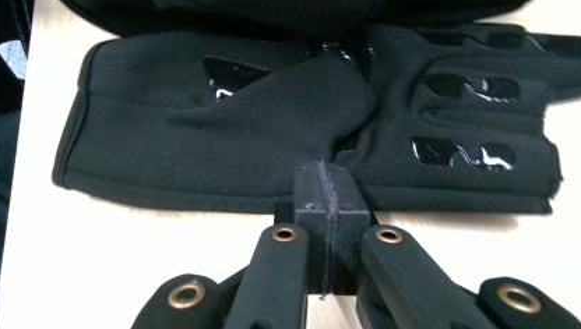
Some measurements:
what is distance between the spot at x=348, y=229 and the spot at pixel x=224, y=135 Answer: around 78 mm
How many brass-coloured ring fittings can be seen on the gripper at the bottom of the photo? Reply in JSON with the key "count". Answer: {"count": 4}
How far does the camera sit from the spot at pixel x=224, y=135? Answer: around 133 mm
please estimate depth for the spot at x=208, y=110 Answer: around 140 mm
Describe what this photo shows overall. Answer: A black glove with shiny patches lies on a pale surface, with another dark item partly in view at the top edge. A dark gripper reaches in from the bottom of the photo, with its tip close to the glove's lower edge.
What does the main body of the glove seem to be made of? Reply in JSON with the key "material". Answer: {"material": "fabric"}
